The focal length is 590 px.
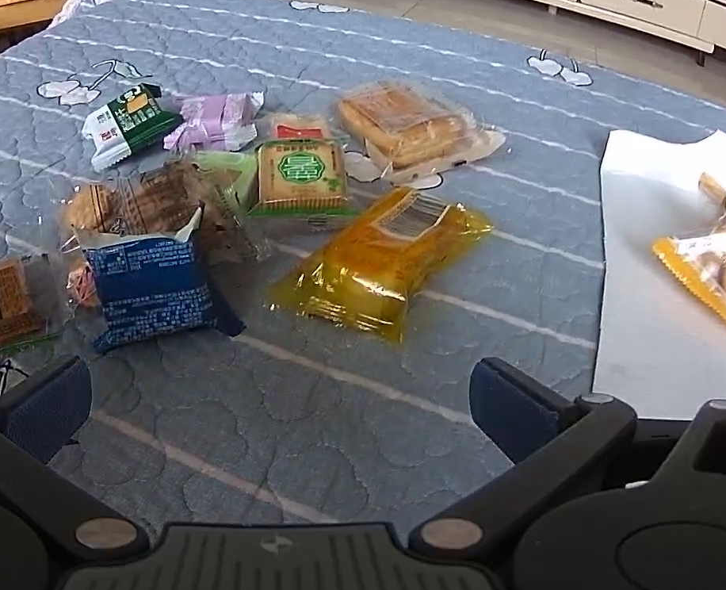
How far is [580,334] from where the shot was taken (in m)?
0.284

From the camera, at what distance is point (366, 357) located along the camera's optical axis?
0.860ft

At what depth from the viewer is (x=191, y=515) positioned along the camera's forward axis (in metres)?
0.198

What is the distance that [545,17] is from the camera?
225.6cm

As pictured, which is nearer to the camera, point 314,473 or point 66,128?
point 314,473

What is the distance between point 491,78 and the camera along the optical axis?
1.634 ft

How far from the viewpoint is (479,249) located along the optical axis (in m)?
0.325

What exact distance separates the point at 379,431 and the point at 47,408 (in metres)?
0.156

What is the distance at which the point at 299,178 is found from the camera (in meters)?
0.291

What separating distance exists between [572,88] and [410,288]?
35.5cm

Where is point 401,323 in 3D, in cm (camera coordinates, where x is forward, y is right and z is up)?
(25.5, 1.7, -1.2)

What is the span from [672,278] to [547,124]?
0.185 meters

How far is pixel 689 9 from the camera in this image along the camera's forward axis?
200.4 cm

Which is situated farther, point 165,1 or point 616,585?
point 165,1

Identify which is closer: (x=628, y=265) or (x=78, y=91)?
(x=628, y=265)

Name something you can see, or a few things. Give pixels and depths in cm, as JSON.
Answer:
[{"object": "yellow bag", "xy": [380, 266], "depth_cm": 25.2}, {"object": "green-and-white packet", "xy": [126, 123], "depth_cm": 33.8}, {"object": "blue quilted cloth", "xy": [237, 416], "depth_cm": 23.2}, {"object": "green-labelled biscuit pack", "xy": [304, 174], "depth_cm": 29.3}, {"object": "white box", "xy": [712, 353], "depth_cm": 27.6}, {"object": "blue bag", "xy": [154, 289], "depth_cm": 23.6}]

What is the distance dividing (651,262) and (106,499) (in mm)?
310

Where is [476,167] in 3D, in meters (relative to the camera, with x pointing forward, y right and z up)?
(0.384, 0.077, 0.083)
